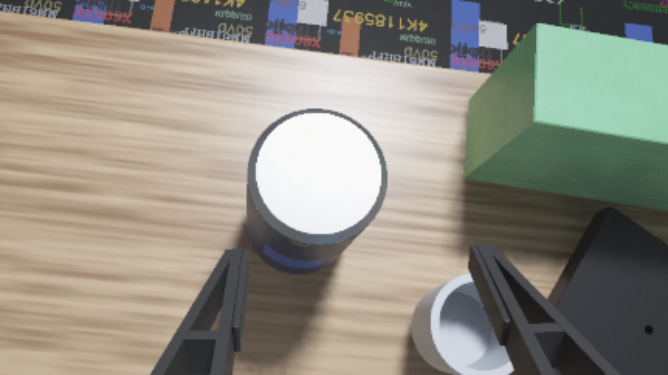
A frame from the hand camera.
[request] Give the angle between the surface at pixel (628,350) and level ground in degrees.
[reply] 0
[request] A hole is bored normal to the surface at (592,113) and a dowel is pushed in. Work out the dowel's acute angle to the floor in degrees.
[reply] 90
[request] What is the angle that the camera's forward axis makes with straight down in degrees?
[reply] 16
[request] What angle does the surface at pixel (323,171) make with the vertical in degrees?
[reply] 90
